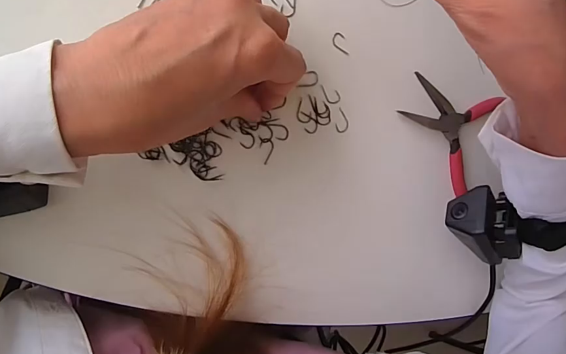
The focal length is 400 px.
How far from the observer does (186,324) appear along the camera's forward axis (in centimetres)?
22.0

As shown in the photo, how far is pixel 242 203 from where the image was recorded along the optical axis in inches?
9.39

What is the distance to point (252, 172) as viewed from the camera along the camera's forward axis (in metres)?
0.236

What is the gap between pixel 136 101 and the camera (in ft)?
0.442

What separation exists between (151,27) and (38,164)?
69 millimetres

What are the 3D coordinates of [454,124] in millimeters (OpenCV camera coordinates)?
(120, -31, 262)

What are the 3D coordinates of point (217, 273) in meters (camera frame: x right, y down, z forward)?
(-0.038, 0.060, 0.239)

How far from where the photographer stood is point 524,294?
0.262 m

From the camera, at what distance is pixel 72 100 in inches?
4.97

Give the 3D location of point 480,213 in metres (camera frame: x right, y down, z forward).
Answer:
(0.121, 0.028, 0.227)

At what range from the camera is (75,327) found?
20.3cm

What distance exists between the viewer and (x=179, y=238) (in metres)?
0.233

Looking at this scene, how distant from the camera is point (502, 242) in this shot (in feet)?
0.744
